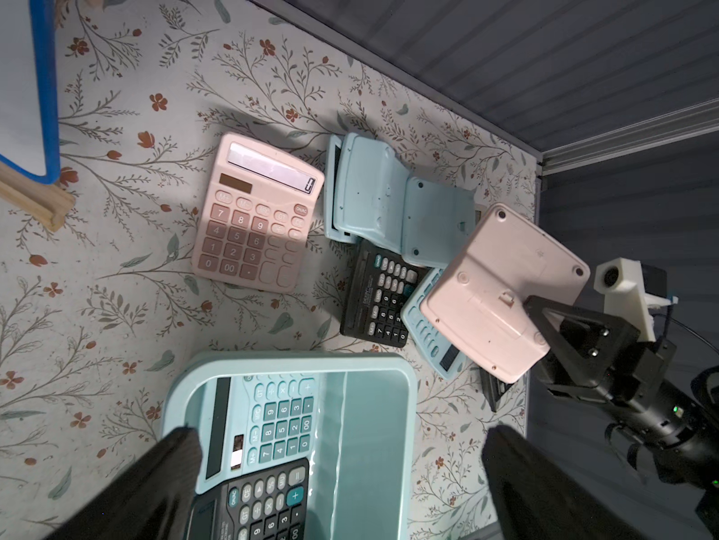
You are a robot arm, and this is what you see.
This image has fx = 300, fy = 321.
Q1. If the arm picks up objects in order from the right of the image to the left, which does it grab first, the black calculator at (384, 280) or the pink calculator at (264, 186)?
A1. the black calculator

Q2. Would pushing the pink calculator at (264, 186) to the right, as seen from the camera, move it toward the black calculator at (384, 280)?
A2. yes

